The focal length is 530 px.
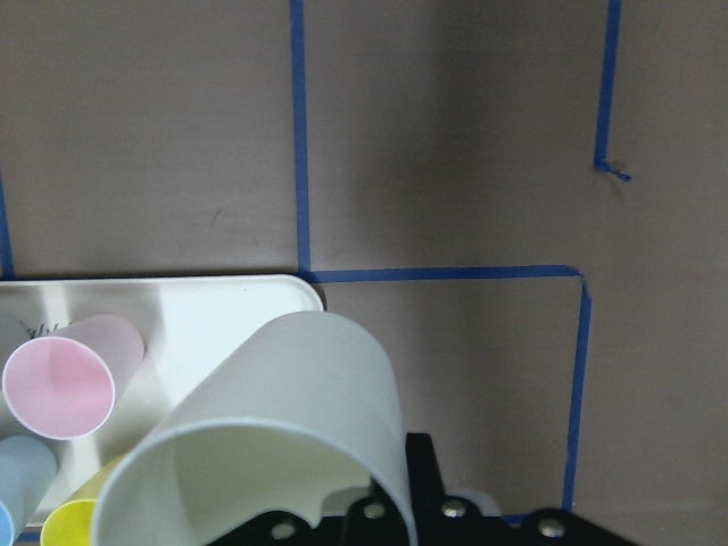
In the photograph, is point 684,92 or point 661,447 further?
point 661,447

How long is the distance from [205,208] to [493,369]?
27.8 centimetres

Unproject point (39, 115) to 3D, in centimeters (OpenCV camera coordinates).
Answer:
(-24.9, -12.1, 39.9)

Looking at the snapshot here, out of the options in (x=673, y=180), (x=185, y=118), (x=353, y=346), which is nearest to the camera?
(x=353, y=346)

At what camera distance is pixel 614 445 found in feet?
1.590

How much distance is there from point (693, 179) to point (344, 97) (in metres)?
0.292

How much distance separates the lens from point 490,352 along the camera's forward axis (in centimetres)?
45.9

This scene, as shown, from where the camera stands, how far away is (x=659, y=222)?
43.8cm

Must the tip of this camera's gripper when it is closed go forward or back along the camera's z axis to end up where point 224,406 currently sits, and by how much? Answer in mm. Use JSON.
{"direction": "back", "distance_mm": 43}

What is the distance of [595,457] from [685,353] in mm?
124

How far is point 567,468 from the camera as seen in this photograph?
488 millimetres

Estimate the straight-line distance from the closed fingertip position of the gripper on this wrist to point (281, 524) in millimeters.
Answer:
64

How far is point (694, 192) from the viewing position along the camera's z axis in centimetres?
43.4

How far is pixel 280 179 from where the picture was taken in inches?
16.45

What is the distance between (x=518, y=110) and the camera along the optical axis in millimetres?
413

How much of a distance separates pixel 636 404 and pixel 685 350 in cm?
6.4

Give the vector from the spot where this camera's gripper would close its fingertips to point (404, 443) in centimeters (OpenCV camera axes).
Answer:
(-0.2, -1.0, -1.0)

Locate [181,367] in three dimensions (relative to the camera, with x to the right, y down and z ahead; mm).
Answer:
(-158, 79, 449)

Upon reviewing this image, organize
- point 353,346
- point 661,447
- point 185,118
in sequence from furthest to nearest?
point 661,447
point 185,118
point 353,346

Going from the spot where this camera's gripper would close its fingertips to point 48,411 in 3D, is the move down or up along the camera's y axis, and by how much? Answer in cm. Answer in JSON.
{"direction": "down", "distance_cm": 4.1}

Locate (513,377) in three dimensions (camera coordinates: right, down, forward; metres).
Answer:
(0.129, 0.090, 0.465)

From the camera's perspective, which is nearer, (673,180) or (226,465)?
(226,465)

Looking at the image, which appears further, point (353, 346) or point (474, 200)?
point (474, 200)

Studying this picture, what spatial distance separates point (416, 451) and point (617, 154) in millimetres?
366

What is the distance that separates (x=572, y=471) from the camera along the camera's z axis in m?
0.489

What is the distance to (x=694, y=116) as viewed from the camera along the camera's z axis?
0.419m

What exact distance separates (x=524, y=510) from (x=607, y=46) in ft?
1.344
